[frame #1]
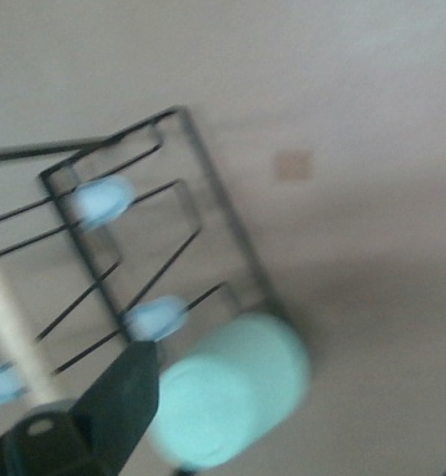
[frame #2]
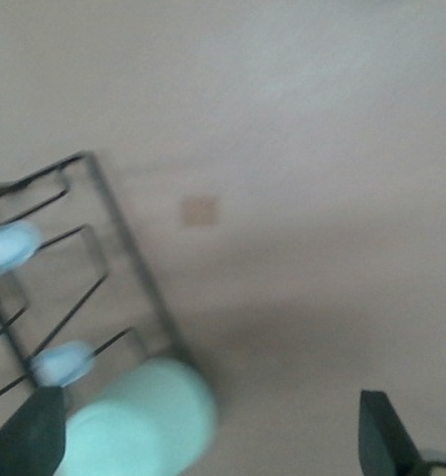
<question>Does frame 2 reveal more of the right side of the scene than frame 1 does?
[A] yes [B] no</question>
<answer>[A]</answer>
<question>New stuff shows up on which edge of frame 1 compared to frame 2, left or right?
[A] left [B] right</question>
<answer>[A]</answer>
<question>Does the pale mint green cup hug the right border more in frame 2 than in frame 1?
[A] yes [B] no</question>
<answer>[B]</answer>
